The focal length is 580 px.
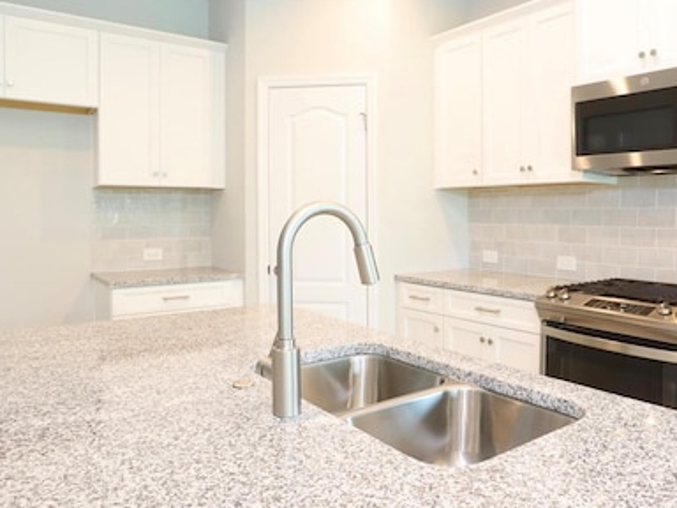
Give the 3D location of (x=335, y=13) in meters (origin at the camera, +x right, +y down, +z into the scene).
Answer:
(0.00, -1.44, 3.46)

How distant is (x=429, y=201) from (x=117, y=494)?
3.00 meters

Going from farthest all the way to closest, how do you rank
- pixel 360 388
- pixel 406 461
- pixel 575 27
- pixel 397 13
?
pixel 397 13, pixel 575 27, pixel 360 388, pixel 406 461

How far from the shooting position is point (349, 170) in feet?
11.4

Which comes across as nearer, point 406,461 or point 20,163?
point 406,461

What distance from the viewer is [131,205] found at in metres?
3.99

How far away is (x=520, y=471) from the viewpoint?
2.68 ft

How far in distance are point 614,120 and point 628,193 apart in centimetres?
53

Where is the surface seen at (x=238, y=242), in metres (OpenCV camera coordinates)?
(-0.59, -0.08, 3.71)

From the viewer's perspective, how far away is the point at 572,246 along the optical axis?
3.12 m

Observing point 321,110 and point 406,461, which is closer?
point 406,461

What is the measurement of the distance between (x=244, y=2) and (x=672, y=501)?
11.7ft

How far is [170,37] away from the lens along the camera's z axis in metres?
3.69

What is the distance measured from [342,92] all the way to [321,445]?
280cm

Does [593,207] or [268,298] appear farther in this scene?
[268,298]

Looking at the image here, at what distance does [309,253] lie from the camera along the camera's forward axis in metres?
3.54

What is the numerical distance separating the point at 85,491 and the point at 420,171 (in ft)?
9.78

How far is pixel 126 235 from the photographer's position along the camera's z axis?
3979 millimetres

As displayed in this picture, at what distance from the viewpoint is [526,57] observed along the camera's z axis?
2.97m

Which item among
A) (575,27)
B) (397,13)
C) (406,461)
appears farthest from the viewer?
(397,13)

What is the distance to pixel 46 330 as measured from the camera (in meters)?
1.93

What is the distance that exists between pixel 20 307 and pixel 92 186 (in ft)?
2.71

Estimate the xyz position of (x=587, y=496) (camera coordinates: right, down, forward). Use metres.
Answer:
(0.33, 0.32, 0.74)
